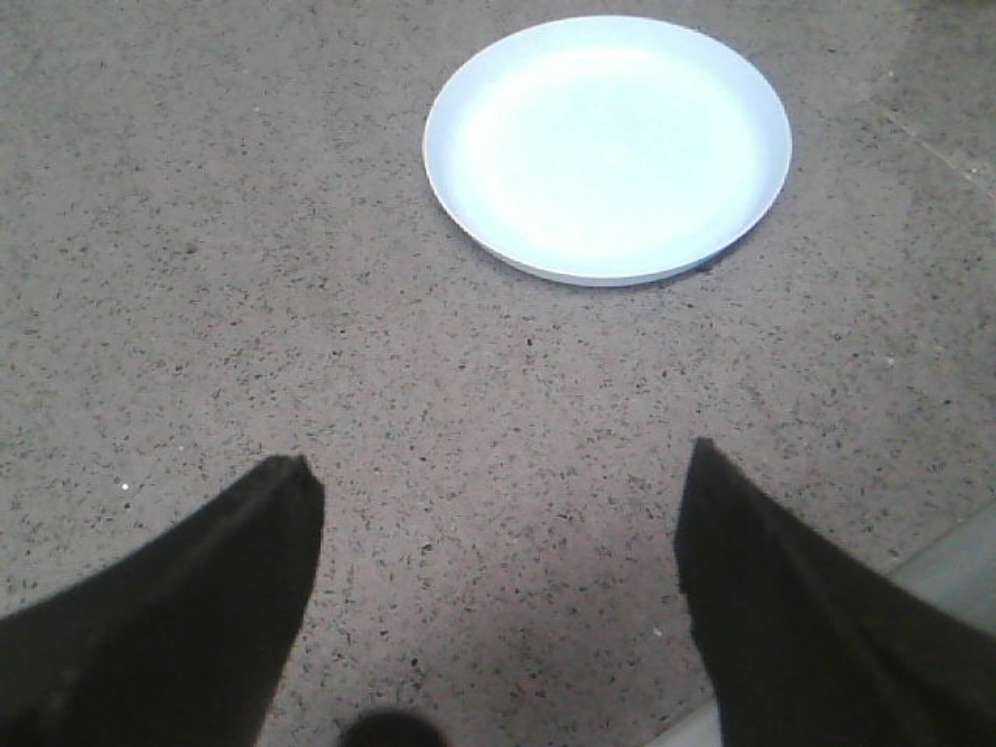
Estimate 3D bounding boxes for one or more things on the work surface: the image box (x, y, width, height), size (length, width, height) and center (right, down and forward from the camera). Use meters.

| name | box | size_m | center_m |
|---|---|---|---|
| white plate | [423, 16, 368, 269] | [0.175, 0.175, 0.018] | [0.055, -0.120, 0.397] |

